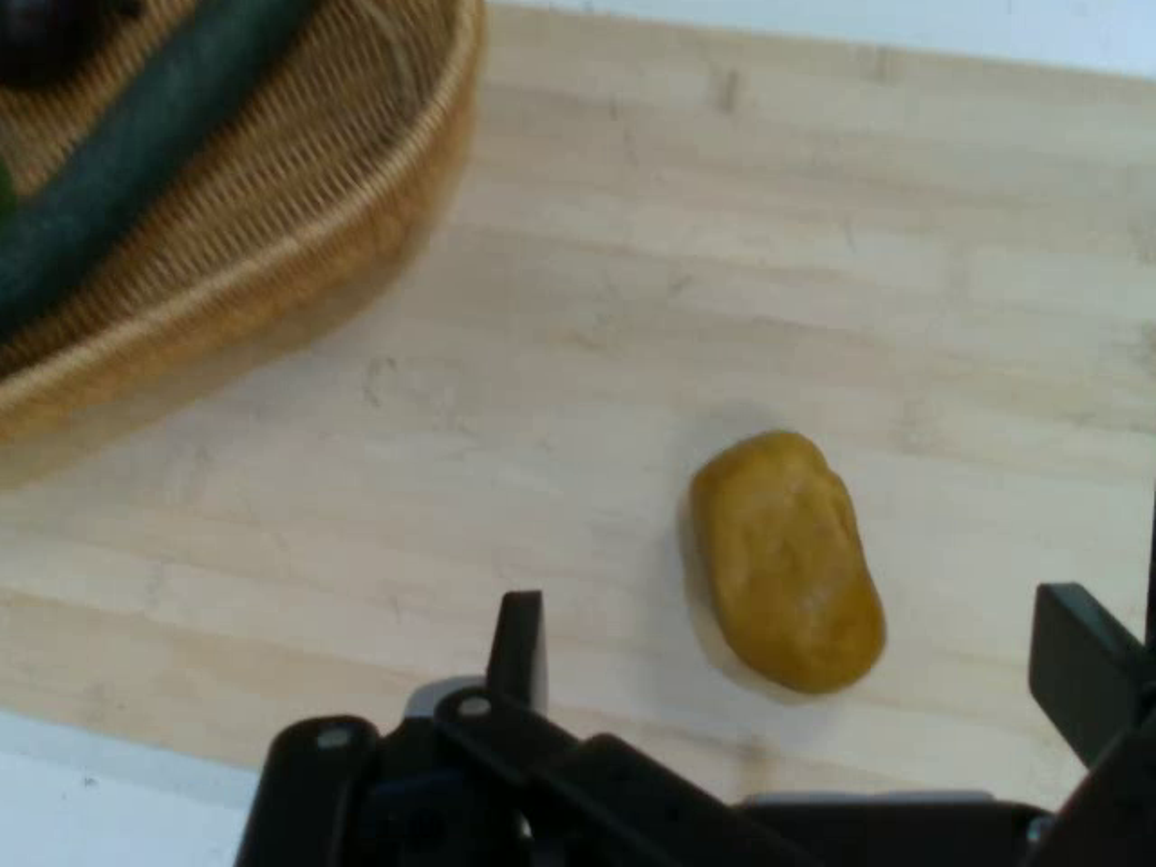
**Question:** With the camera looking straight north, which compass direction, west or east, leads from the cucumber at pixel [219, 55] toward the potato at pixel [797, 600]?
**Answer:** East.

**Question:** After rotating the picture half a turn, is the cucumber on the right or left of the potato?
**Answer:** Right.

